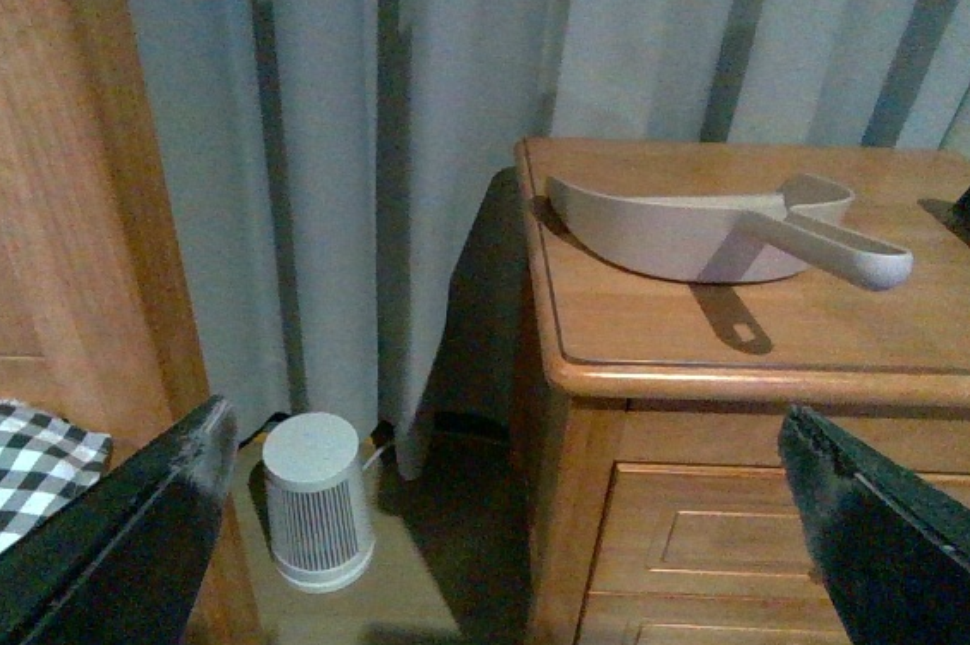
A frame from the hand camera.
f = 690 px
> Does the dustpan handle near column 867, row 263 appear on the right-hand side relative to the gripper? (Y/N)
Y
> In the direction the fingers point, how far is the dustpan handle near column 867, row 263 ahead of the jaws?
approx. 21.6 centimetres
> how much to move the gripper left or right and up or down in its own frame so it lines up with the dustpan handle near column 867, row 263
right 19.9 centimetres; down 9.0 centimetres
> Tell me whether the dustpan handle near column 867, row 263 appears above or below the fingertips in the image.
above
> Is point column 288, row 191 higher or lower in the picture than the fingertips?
higher
